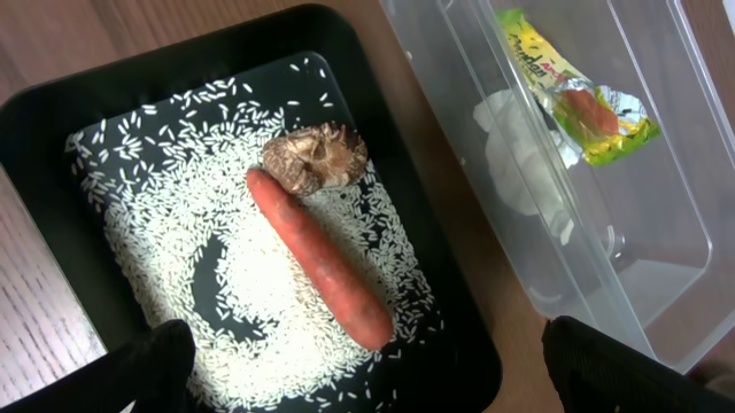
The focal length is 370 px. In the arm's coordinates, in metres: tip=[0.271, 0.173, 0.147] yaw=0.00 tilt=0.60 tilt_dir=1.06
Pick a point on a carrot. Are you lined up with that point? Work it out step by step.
Carrot: at (319, 260)
Where the gripper would land if lowered vertically: (292, 272)
Error right in the image ≈ 0.013 m
Error up in the image ≈ 0.009 m
Image right, in the arm's axes = (cos(yaw), sin(yaw)) = (cos(0.00), sin(0.00)) = (1.000, 0.000)
Image up, in the arm's axes = (-sin(yaw), cos(yaw)) = (0.000, 1.000)
Move = error right × image right + error up × image up = 0.013 × (1.000, 0.000) + 0.009 × (0.000, 1.000) = (0.013, 0.009) m
Goal = tip + move = (0.271, 0.173) + (0.013, 0.009) = (0.284, 0.182) m
Distance to move = √(0.013² + 0.009²) = 0.016 m
Lined up (within 0.02 m)? 0.016 < 0.02, so yes
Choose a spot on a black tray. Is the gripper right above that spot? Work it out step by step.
Black tray: at (46, 171)
Where the gripper would land if lowered vertically: (292, 272)
Error right in the image ≈ -0.130 m
Error up in the image ≈ 0.057 m
Image right, in the arm's axes = (cos(yaw), sin(yaw)) = (cos(0.00), sin(0.00)) = (1.000, 0.000)
Image up, in the arm's axes = (-sin(yaw), cos(yaw)) = (0.000, 1.000)
Move = error right × image right + error up × image up = -0.130 × (1.000, 0.000) + 0.057 × (0.000, 1.000) = (-0.130, 0.057) m
Goal = tip + move = (0.271, 0.173) + (-0.130, 0.057) = (0.141, 0.230) m
Distance to move = √((-0.130)² + 0.057²) = 0.142 m
Lined up (within 0.02 m)? 0.142 ≥ 0.02, so no
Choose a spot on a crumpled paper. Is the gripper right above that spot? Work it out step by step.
Crumpled paper: at (517, 161)
Where the gripper would land if lowered vertically: (292, 272)
Error right in the image ≈ 0.115 m
Error up in the image ≈ 0.068 m
Image right, in the arm's axes = (cos(yaw), sin(yaw)) = (cos(0.00), sin(0.00)) = (1.000, 0.000)
Image up, in the arm's axes = (-sin(yaw), cos(yaw)) = (0.000, 1.000)
Move = error right × image right + error up × image up = 0.115 × (1.000, 0.000) + 0.068 × (0.000, 1.000) = (0.115, 0.068) m
Goal = tip + move = (0.271, 0.173) + (0.115, 0.068) = (0.386, 0.241) m
Distance to move = √(0.115² + 0.068²) = 0.134 m
Lined up (within 0.02 m)? 0.134 ≥ 0.02, so no
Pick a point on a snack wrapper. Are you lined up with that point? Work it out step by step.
Snack wrapper: at (573, 98)
Where the gripper would land if lowered vertically: (292, 272)
Error right in the image ≈ 0.170 m
Error up in the image ≈ 0.116 m
Image right, in the arm's axes = (cos(yaw), sin(yaw)) = (cos(0.00), sin(0.00)) = (1.000, 0.000)
Image up, in the arm's axes = (-sin(yaw), cos(yaw)) = (0.000, 1.000)
Move = error right × image right + error up × image up = 0.170 × (1.000, 0.000) + 0.116 × (0.000, 1.000) = (0.170, 0.116) m
Goal = tip + move = (0.271, 0.173) + (0.170, 0.116) = (0.441, 0.289) m
Distance to move = √(0.170² + 0.116²) = 0.206 m
Lined up (within 0.02 m)? 0.206 ≥ 0.02, so no
